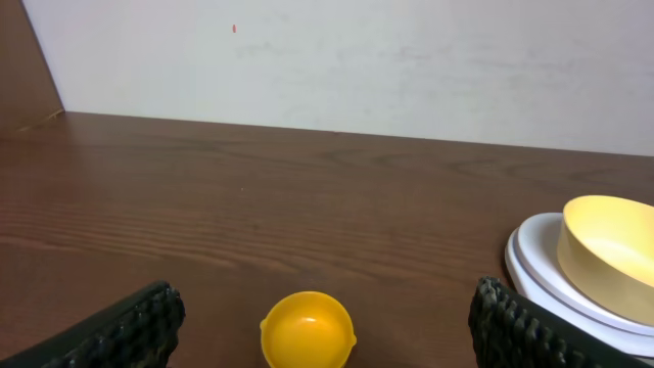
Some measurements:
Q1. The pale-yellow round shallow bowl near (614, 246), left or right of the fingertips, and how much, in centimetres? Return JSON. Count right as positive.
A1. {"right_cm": 26.0}

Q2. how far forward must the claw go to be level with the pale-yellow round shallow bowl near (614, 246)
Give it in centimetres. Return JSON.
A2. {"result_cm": 17.3}

